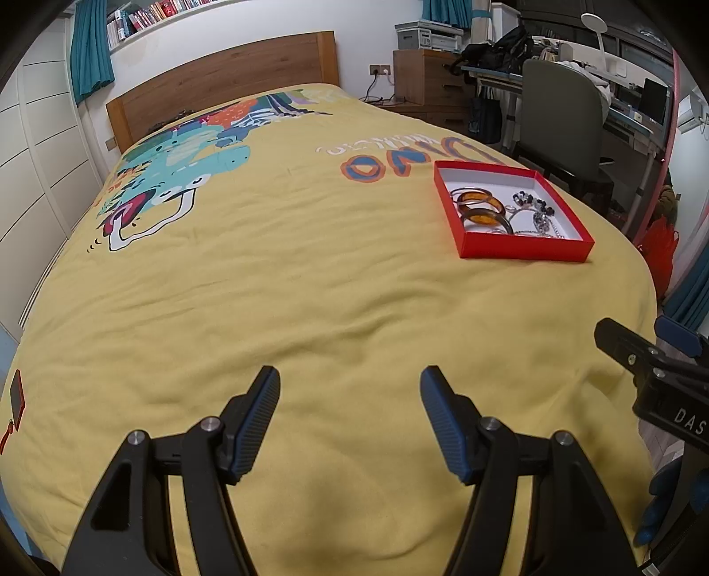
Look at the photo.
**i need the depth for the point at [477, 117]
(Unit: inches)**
52.9 in

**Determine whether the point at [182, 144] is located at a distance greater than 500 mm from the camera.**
yep

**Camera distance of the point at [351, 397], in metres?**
0.198 m

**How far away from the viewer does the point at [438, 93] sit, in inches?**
54.0 in

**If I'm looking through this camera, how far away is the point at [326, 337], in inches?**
9.3 in

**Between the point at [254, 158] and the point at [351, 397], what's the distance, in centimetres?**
60.2 cm

